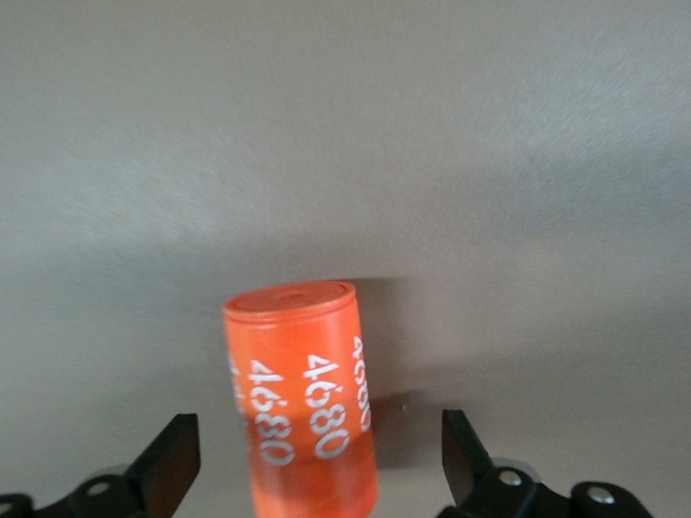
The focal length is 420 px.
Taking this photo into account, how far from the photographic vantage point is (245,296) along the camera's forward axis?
158mm

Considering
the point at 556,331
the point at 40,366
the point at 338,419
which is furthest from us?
the point at 40,366

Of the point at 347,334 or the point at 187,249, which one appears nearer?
the point at 347,334

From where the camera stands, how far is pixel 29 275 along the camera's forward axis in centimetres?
18.0

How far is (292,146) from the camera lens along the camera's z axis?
0.522 ft

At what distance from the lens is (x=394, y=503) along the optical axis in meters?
0.176

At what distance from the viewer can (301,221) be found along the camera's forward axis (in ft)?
0.535

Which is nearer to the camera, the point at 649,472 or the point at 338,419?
the point at 338,419

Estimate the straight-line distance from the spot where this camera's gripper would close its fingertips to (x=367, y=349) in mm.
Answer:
33

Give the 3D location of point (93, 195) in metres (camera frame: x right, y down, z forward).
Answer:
(-0.105, -0.028, 0.171)

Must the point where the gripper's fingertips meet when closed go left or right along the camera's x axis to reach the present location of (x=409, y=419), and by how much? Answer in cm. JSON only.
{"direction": "right", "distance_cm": 3.5}

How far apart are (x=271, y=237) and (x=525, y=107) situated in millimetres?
105

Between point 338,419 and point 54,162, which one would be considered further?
point 54,162

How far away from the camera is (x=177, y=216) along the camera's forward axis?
0.168 meters

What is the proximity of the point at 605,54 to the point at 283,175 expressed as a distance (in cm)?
12.1

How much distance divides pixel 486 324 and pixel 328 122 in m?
0.097

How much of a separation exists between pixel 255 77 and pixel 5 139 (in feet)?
0.358

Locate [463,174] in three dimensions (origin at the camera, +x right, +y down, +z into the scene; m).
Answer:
(0.042, -0.033, 0.153)

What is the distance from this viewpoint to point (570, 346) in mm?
158

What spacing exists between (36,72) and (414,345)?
18.6cm

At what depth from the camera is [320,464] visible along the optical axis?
5.26 inches

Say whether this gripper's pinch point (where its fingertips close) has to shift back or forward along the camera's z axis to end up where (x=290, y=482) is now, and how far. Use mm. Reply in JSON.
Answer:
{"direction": "back", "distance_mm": 30}

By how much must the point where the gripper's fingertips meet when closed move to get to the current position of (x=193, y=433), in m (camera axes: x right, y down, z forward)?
(-0.045, -0.001, -0.015)

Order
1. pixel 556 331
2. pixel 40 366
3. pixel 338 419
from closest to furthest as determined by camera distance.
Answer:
pixel 338 419 < pixel 556 331 < pixel 40 366

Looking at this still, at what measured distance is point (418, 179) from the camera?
155mm

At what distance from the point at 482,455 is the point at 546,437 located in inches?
2.43

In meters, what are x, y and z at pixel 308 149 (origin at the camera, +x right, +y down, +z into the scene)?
(-0.015, -0.043, 0.159)
